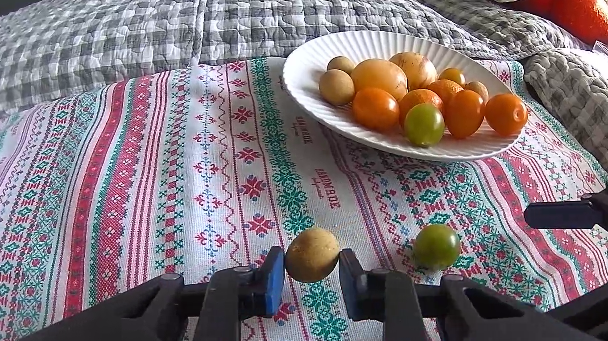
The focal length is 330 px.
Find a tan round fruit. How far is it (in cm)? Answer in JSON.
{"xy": [312, 255], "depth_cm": 14.4}
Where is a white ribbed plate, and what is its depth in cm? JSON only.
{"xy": [304, 66], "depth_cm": 28.4}
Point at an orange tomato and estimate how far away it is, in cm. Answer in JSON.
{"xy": [505, 112], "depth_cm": 20.9}
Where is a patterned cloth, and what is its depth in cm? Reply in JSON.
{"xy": [188, 170], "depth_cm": 21.8}
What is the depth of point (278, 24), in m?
0.340
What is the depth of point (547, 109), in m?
0.328
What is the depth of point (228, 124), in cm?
26.7
